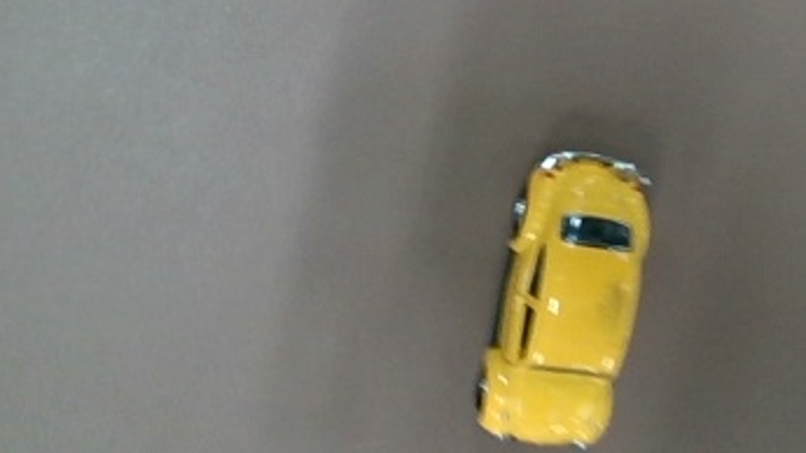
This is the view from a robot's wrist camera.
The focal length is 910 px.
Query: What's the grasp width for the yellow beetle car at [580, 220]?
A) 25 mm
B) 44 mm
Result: B
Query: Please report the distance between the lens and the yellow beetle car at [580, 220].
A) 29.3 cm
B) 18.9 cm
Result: A
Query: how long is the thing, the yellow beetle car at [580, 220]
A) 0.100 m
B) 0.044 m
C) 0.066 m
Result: A
